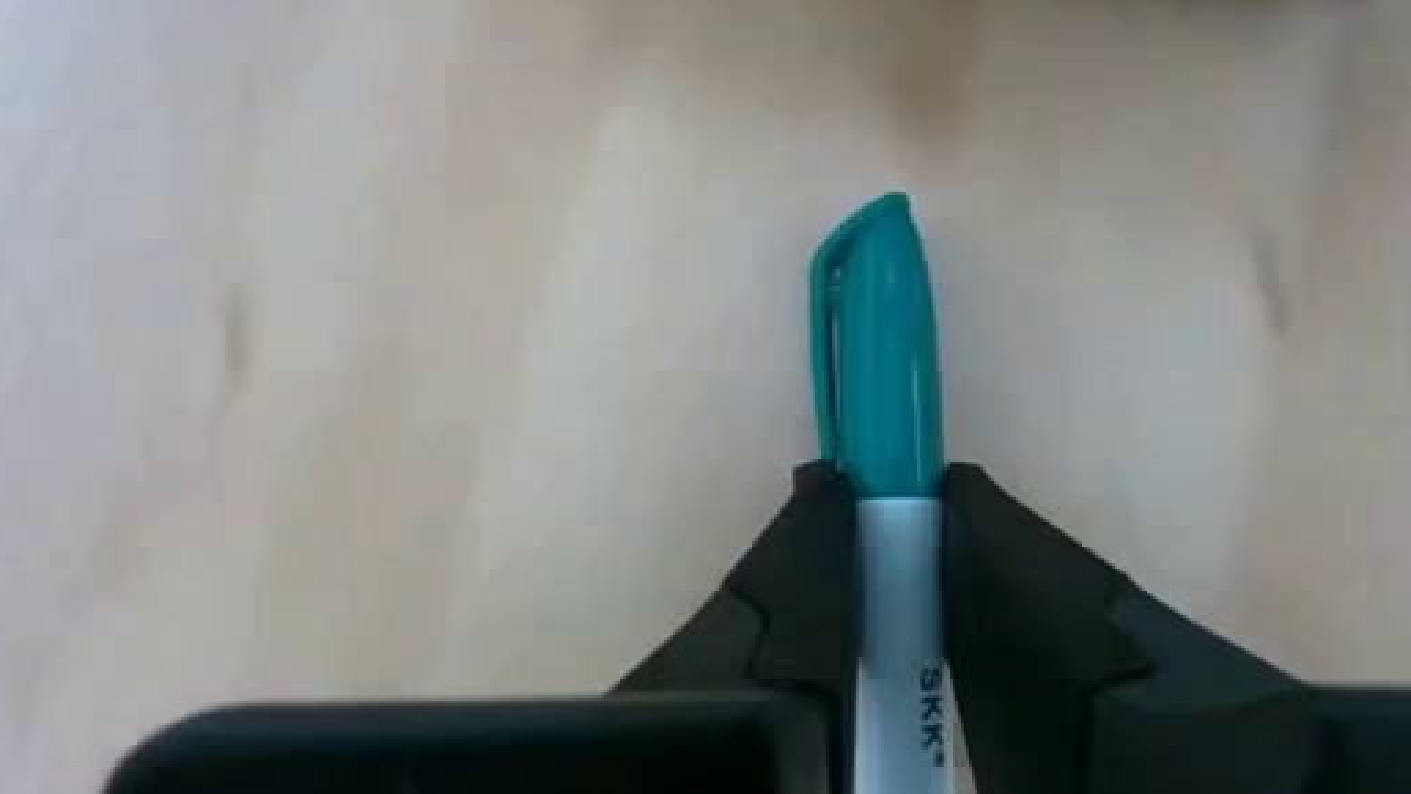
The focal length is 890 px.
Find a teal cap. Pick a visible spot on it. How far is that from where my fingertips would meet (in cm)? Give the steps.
Where the fingertips would meet: at (885, 502), depth ≈ 11.0 cm
Teal cap: at (871, 311), depth ≈ 10.1 cm
Forward = object depth - fingertip depth = 10.1 - 11.0 = -0.9 cm
Right of the fingertips ≈ -0.2 cm
Down from the fingertips ≈ -2.3 cm
Straight-line distance = sqrt(forward^2 + right^2 + down^2) = sqrt((-0.9)^2 + (-0.2)^2 + (-2.3)^2) = 2.5 cm
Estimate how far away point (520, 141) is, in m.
0.114
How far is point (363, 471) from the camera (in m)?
0.109
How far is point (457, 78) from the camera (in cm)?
11.5
